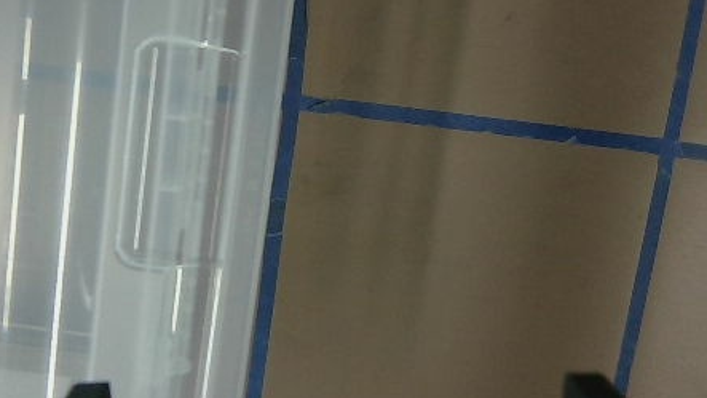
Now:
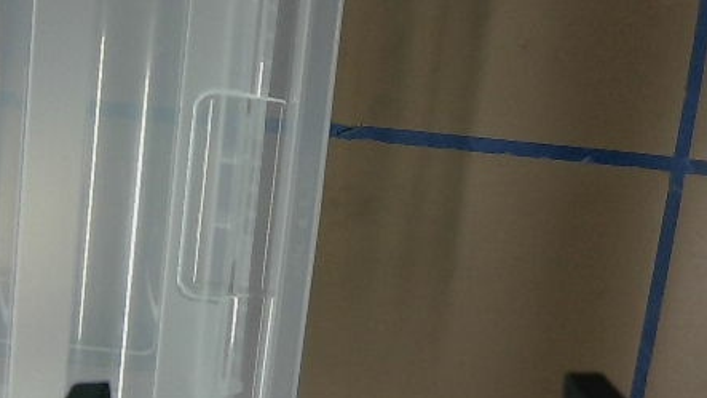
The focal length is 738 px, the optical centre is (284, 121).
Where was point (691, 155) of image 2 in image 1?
[682, 138]
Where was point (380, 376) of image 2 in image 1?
[350, 363]
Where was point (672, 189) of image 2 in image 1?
[661, 173]
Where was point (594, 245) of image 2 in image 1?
[578, 230]
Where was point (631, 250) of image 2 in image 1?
[616, 236]
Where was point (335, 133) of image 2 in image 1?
[306, 103]
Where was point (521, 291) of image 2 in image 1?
[500, 277]
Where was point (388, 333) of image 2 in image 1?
[359, 318]
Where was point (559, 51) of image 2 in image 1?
[545, 25]
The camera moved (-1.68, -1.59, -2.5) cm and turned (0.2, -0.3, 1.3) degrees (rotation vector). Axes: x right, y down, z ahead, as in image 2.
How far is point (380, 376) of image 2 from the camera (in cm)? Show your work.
Match in image 1: (350, 363)
Lens distortion: small
Corrected for the turn = (350, 363) rotated by (-0.2, 0.3, -1.3) degrees = (359, 364)
Shift in x = 359 - 380 = -21 px
Pixels from centre = 359 - 284 = 75 px
Depth = (focal length × move right - pixels from centre × move ahead) / shift = (738 × (-1.68) - 75 × (-2.5)) / (-21) = (-1239.84 - (-187.5)) / (-21) = -1052.34 / (-21) = 50.1 cm
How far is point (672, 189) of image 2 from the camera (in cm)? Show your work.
Match in image 1: (661, 173)
Lens distortion: small
Corrected for the turn = (661, 173) rotated by (-0.2, 0.3, -1.3) degrees = (667, 167)
Shift in y = 167 - 189 = -22 px
Pixels from centre = 167 - 121 = 46 px
Depth = (focal length × move down - pixels from centre × move ahead) / shift = (738 × (-1.59) - 46 × (-2.5)) / (-22) = (-1173.42 - (-115)) / (-22) = -1058.42 / (-22) = 48.1 cm
